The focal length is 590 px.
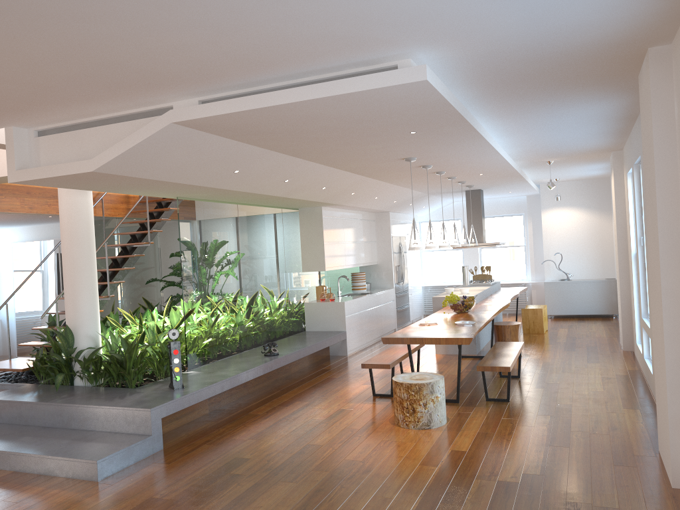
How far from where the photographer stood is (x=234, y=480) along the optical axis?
13.6 feet

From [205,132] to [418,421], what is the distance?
296cm

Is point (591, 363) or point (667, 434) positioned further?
point (591, 363)

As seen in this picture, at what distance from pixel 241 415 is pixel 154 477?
159 centimetres

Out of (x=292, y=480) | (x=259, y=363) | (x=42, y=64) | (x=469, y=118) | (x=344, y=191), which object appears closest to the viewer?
(x=42, y=64)

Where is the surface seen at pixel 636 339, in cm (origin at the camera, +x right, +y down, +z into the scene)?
(371, 105, 737)

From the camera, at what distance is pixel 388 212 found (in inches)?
439

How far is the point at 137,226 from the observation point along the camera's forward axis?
9275 millimetres

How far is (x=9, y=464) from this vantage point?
15.2 feet

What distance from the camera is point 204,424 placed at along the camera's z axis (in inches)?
221

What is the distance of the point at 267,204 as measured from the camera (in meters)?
7.98

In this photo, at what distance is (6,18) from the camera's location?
265cm

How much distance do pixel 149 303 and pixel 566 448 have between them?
6.22m

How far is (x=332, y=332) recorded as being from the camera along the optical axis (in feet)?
28.8

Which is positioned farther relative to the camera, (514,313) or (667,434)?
(514,313)

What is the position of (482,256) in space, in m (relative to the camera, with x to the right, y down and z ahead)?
(3.18, 0.04, 13.15)

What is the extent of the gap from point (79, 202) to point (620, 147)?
6538 millimetres

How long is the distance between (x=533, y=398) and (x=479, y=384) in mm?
781

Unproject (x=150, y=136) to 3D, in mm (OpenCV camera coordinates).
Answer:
(-1335, -834, 4145)

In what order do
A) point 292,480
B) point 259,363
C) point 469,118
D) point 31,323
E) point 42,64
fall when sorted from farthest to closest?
point 31,323
point 259,363
point 469,118
point 292,480
point 42,64

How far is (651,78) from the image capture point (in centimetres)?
360

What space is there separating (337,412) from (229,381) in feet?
3.71
